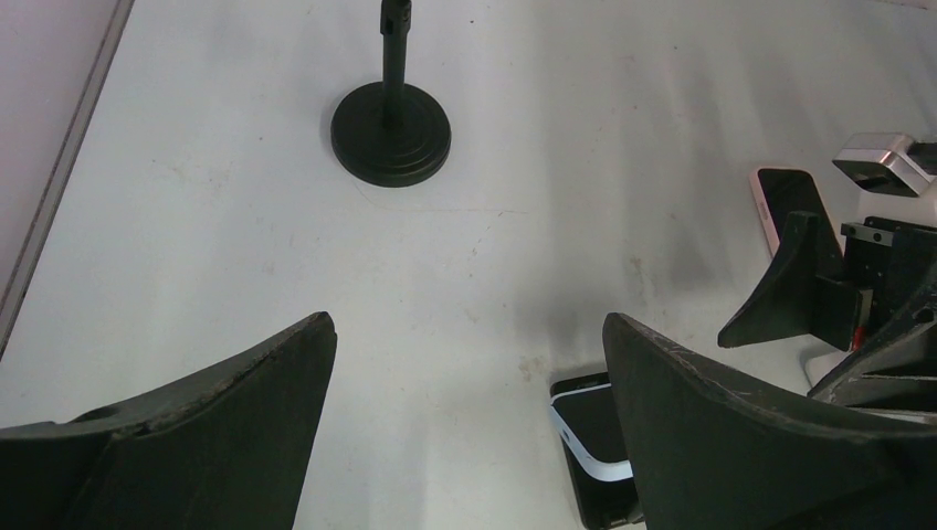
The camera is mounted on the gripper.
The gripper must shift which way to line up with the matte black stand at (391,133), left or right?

left

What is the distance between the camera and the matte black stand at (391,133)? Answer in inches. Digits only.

17.2

